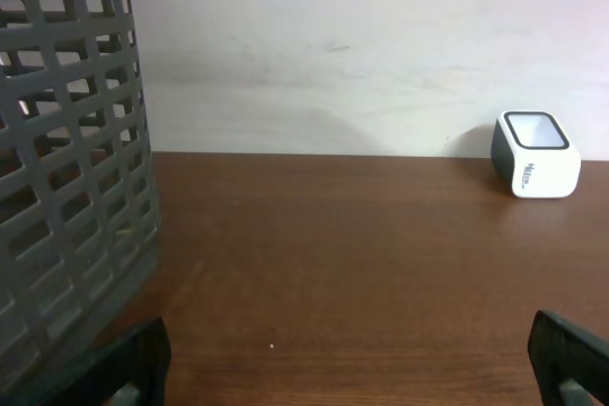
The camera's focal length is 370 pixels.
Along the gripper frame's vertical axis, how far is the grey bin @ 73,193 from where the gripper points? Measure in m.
0.024 meters down.
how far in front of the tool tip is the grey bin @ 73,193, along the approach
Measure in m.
0.140 meters.
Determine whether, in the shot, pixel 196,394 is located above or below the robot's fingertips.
Below.
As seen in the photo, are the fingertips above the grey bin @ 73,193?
No.
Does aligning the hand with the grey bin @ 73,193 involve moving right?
No.
